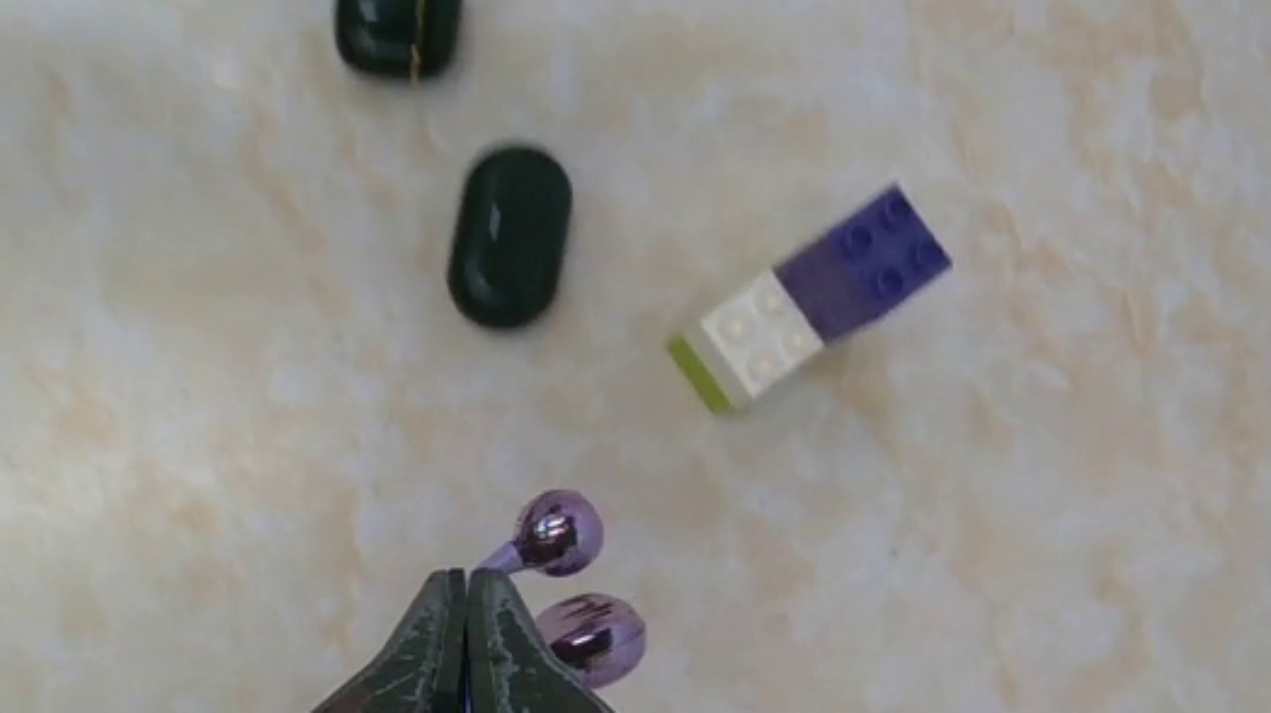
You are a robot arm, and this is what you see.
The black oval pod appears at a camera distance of 0.357 meters.
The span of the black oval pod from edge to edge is 0.037 meters.
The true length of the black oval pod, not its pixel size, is 0.064 meters.
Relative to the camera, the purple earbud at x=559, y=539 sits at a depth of 0.149 meters.
